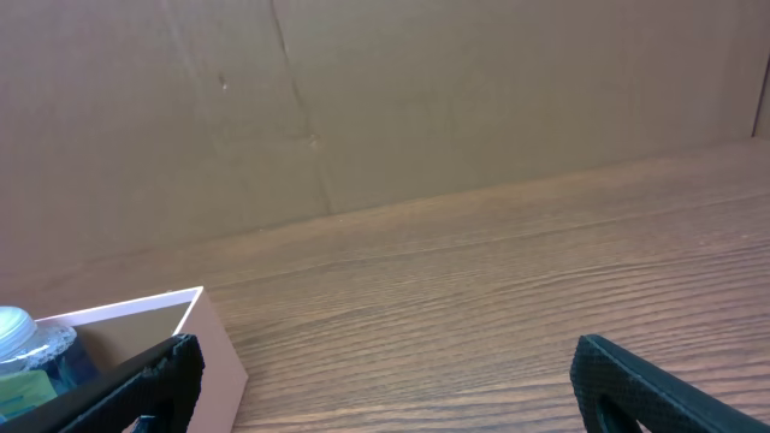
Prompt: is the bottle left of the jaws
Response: Yes

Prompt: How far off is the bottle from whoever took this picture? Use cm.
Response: 27.9 centimetres

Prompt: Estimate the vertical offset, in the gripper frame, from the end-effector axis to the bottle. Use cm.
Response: Down 14.4 centimetres

